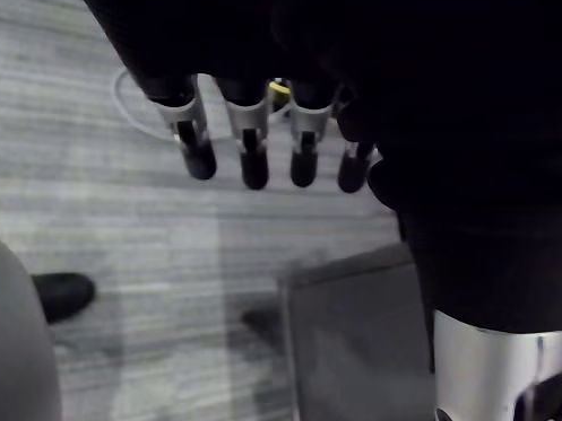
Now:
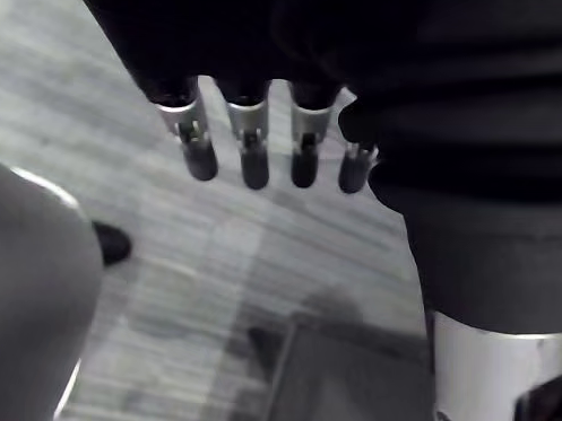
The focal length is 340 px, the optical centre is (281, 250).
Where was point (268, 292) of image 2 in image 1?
[246, 275]
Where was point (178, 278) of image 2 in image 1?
[155, 296]
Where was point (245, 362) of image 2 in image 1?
[252, 346]
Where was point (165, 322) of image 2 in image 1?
[161, 342]
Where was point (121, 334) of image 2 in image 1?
[123, 372]
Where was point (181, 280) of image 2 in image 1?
[159, 297]
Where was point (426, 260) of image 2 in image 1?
on the gripper
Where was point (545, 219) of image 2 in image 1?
on the gripper
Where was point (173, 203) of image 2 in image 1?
[119, 227]
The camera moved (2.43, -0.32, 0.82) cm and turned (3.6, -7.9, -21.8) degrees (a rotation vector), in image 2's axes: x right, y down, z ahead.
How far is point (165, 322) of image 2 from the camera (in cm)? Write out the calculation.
Same point in image 1: (161, 342)
Lens distortion: small
Corrected for the turn = (161, 342) rotated by (-3.6, 7.9, 21.8) degrees = (181, 319)
Shift in x = 181 - 165 = 16 px
Pixels from centre = 181 - 281 = -100 px
Depth = (focal length * move right - pixels from centre * move ahead) / shift = (340 * 2.43 - (-100) * 0.82) / 16 = (826.2 - (-82)) / 16 = 908.2 / 16 = 56.8 cm
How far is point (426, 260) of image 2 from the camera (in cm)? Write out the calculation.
Same point in image 1: it moves with the camera, so can't triangulate
Depth ≈ 7.3 cm
